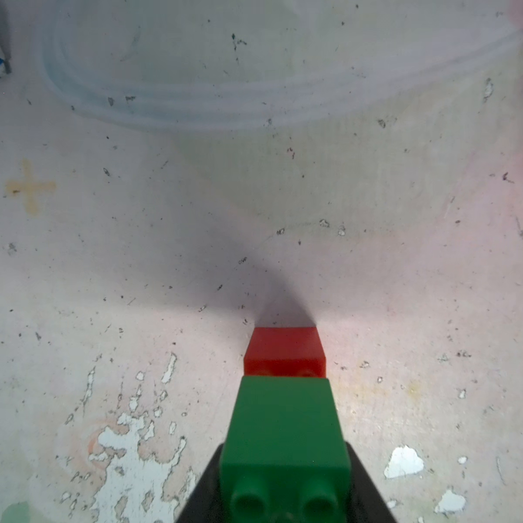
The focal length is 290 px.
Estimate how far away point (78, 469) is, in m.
0.16
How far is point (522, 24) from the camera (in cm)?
12.5
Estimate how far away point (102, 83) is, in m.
0.13
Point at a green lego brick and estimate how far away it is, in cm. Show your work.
Pixel: (285, 463)
Opposite edges: (223, 449), (346, 449)
Size in the image = 346 - 223 = 123 px
Physical size ≈ 3.0 cm
Distance from the camera = focal length * physical size / size in the image = 290 * 3.0 / 123 = 7.1 cm
